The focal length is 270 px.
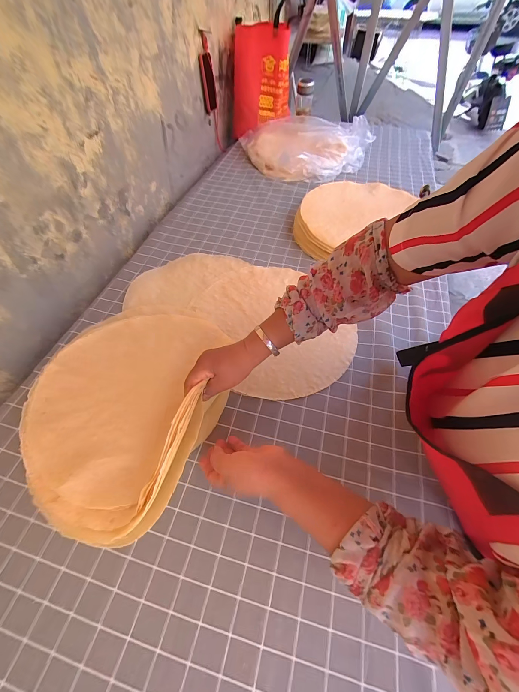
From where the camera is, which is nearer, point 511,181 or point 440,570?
point 511,181

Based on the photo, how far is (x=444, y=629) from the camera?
0.211 metres

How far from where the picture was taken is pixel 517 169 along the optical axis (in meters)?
0.195

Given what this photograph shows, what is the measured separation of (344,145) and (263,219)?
1.645ft

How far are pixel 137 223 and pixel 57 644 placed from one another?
0.935 meters

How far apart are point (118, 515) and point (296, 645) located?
0.904 ft

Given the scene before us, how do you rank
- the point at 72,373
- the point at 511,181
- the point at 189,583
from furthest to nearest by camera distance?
the point at 72,373 > the point at 189,583 > the point at 511,181

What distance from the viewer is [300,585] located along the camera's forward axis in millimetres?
356

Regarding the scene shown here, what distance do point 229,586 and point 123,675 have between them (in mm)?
141

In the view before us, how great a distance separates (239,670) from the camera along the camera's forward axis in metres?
0.314

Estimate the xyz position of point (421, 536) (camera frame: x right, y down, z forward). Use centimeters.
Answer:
(15.7, 18.4, 25.9)

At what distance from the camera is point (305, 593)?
13.85 inches

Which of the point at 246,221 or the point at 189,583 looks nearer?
the point at 189,583

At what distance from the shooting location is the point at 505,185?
0.202m

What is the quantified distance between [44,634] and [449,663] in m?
0.445

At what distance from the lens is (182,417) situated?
37.0 centimetres

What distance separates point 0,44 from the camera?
467 mm

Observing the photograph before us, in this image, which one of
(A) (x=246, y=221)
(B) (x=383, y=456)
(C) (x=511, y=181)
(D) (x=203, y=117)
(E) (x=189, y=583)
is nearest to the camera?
(C) (x=511, y=181)

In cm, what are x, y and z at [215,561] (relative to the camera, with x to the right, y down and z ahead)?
(-6.1, 29.7, 37.0)

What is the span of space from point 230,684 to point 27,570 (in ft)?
0.988

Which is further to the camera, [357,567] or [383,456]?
[383,456]

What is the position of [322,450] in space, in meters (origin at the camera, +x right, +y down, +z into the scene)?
(0.106, 0.176, 0.451)

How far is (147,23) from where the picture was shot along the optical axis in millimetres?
718
